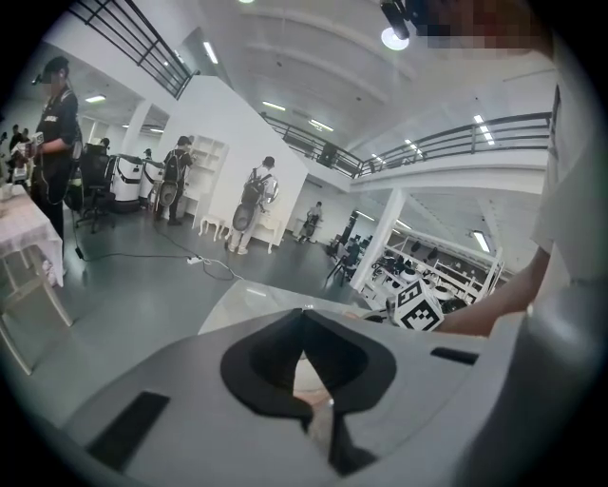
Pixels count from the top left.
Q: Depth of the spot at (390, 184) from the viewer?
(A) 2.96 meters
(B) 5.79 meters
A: (A) 2.96 meters
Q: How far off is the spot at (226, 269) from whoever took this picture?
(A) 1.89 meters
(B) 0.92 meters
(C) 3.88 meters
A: (A) 1.89 meters
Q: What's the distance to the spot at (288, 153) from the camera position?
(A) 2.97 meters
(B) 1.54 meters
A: (A) 2.97 meters
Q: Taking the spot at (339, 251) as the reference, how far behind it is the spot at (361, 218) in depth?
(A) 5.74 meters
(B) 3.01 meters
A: (B) 3.01 meters
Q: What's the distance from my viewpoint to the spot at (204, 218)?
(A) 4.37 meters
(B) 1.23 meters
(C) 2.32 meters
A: (C) 2.32 meters
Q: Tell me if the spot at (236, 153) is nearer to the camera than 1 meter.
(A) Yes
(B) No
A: (B) No
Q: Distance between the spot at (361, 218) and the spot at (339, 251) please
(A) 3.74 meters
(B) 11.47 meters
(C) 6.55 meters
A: (A) 3.74 meters
